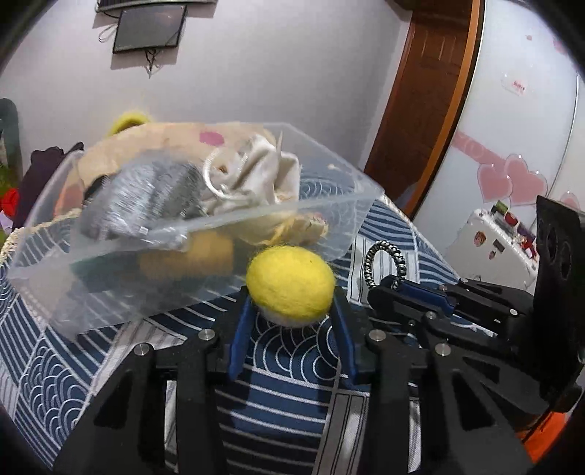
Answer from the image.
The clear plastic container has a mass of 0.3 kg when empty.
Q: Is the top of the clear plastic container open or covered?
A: Open
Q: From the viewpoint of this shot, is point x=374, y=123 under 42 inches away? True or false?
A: False.
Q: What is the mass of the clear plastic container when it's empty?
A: 0.3 kg
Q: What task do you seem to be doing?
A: Moving soft toys to or from a container
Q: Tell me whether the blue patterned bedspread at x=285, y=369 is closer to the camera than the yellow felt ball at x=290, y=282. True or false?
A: False.
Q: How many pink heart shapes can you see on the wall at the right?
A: There are two pink hearts on the wall.
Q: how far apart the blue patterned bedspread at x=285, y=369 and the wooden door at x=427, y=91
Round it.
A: 87 inches.
